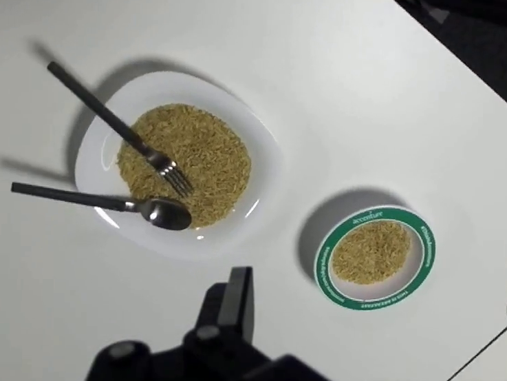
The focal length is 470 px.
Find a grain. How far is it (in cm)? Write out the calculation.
Location: (177, 128)
Edge pixels: (145, 142), (243, 191)
Size in the image = √((243 - 145)² + (191 - 142)²) = 110 px
Physical size ≈ 12.5 cm
Depth = focal length · physical size / size in the image = 470 · 12.5 / 110 = 53.4 cm
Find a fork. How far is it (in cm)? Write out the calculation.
Location: (159, 161)
Edge pixels: (52, 60), (191, 192)
Size in the image = √((191 - 52)² + (192 - 60)²) = 192 px
Physical size ≈ 19.7 cm
Depth = focal length · physical size / size in the image = 470 · 19.7 / 192 = 48.2 cm
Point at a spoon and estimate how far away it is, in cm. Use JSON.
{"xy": [162, 211], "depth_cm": 55.9}
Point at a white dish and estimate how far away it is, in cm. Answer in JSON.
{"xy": [166, 87], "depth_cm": 48.4}
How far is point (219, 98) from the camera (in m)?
0.500
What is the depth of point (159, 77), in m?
0.471
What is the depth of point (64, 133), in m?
0.518
